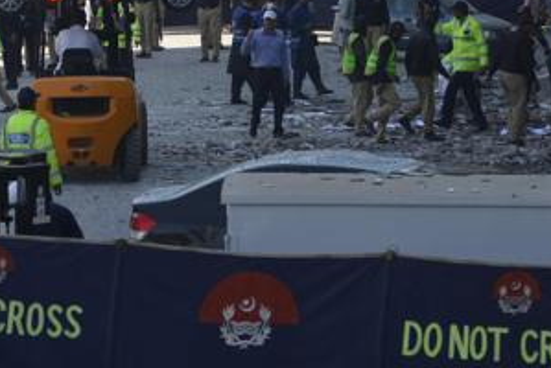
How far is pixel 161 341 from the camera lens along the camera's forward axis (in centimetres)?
1051

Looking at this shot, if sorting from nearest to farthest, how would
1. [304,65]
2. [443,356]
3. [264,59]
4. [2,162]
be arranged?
1. [443,356]
2. [2,162]
3. [264,59]
4. [304,65]

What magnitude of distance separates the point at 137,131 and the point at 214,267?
639 inches

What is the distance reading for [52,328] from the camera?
10.7 meters

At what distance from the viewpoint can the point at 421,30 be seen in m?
31.8

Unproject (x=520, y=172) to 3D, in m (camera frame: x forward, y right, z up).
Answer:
(26.79, 2.78, 0.14)

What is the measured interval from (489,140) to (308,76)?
768cm

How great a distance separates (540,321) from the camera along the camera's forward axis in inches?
398

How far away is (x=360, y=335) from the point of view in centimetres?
1029

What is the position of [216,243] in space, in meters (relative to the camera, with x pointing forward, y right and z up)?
(18.23, -0.46, -0.46)

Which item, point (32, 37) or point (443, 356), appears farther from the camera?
point (32, 37)

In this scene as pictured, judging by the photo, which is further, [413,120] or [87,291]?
[413,120]

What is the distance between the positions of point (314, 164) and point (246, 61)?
50.0 ft

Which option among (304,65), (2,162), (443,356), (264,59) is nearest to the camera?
(443,356)

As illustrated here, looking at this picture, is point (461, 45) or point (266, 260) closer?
point (266, 260)

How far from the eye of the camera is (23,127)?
19.2 m

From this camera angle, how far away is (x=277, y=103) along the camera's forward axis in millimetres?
30328

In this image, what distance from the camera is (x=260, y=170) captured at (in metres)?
18.2

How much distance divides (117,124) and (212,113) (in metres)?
7.78

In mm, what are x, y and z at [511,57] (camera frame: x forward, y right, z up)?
(29255, 2921, 1563)

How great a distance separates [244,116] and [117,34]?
4343 millimetres

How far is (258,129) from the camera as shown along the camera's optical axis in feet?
104

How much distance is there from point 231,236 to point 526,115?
1522 cm
